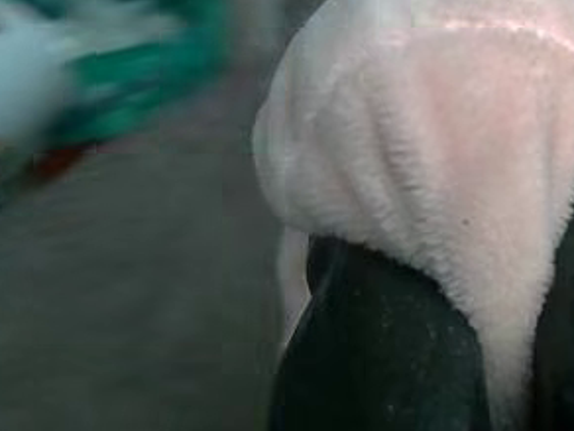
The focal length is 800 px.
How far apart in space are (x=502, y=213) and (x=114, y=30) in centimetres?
90.9

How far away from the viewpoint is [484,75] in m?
0.062

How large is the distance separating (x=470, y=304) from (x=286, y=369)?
1.5 centimetres

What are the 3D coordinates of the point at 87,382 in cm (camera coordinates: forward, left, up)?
(28.2, 6.4, -5.3)

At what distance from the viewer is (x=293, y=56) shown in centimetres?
6.9

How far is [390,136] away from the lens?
6.1 cm

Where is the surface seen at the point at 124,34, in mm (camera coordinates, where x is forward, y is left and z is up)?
(915, 181, 206)

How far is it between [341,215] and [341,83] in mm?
11

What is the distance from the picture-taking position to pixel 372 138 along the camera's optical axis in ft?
0.203

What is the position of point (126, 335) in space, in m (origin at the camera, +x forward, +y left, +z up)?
(0.290, 0.053, -0.040)

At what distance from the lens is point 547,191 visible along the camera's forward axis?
62mm

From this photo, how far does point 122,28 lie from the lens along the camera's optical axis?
0.921 meters

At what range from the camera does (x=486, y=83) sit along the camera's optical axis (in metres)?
0.062

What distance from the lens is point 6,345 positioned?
0.947 feet

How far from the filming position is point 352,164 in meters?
0.063
